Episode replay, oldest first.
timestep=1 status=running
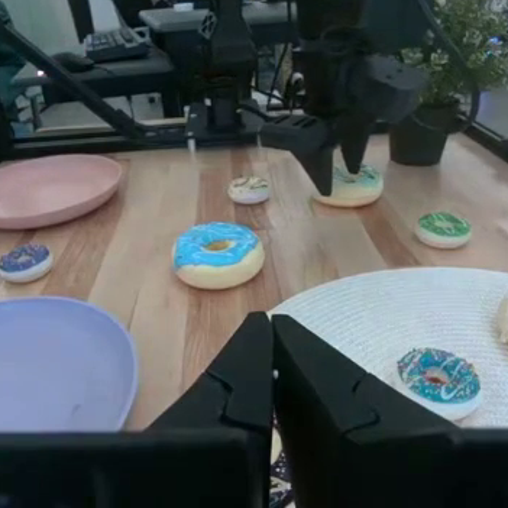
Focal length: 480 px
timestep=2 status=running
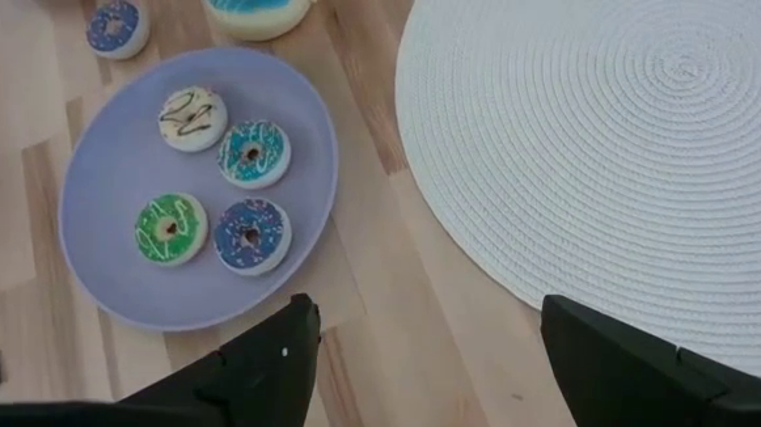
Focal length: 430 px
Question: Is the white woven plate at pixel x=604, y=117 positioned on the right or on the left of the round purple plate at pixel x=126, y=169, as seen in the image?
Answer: right

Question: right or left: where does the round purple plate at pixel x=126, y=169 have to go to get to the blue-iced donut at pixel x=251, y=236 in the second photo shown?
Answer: right

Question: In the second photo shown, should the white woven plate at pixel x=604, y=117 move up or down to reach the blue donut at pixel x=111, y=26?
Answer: up

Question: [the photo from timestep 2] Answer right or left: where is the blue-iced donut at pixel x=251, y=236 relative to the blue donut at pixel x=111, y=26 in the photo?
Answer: right

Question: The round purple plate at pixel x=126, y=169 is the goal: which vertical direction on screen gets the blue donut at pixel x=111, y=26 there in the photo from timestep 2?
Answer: down

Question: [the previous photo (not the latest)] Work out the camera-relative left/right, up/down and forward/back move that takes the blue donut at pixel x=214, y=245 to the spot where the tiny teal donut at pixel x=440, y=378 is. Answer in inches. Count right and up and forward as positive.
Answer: (5.4, -3.2, -5.7)

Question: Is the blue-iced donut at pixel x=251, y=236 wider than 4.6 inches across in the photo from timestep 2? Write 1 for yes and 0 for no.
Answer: 0

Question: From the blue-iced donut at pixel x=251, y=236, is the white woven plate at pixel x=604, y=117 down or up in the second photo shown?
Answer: up

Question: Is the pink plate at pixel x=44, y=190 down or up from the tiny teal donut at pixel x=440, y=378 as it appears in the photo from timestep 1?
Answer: up

